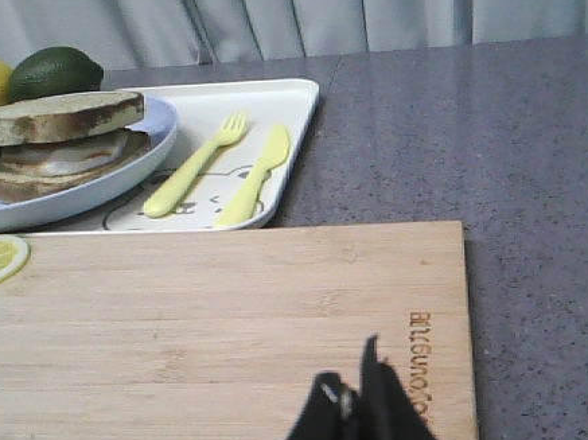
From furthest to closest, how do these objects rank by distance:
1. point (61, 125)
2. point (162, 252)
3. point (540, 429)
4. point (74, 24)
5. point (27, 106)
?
1. point (74, 24)
2. point (27, 106)
3. point (61, 125)
4. point (162, 252)
5. point (540, 429)

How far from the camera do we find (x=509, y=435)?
27.5cm

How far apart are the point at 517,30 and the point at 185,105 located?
1.144 feet

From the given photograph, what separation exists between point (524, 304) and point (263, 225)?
0.600ft

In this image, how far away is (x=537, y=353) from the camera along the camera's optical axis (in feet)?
1.021

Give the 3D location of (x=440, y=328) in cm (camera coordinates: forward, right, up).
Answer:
(31.3, 7.0, -5.2)

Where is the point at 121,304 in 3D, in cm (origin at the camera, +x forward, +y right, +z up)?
(37.1, -9.4, -4.7)

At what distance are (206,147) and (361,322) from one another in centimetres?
26.3

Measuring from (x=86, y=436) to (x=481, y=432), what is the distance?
17.1cm

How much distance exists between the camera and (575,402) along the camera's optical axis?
0.283 metres

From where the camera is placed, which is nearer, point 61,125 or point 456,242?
point 456,242

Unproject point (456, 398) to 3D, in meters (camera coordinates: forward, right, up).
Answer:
(0.276, 0.069, -0.076)

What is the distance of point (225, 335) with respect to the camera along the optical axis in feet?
1.097

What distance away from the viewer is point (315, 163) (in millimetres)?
517

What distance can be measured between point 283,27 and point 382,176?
1.010 feet

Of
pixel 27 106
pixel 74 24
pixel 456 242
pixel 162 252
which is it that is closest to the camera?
pixel 456 242

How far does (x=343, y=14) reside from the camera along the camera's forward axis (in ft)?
2.304

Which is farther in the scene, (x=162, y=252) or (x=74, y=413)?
(x=162, y=252)

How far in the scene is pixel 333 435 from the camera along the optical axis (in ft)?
0.290

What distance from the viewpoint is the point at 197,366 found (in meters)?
0.319

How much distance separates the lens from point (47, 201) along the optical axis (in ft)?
1.477

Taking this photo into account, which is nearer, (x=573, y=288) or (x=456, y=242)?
(x=573, y=288)

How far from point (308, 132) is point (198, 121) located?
0.109 meters
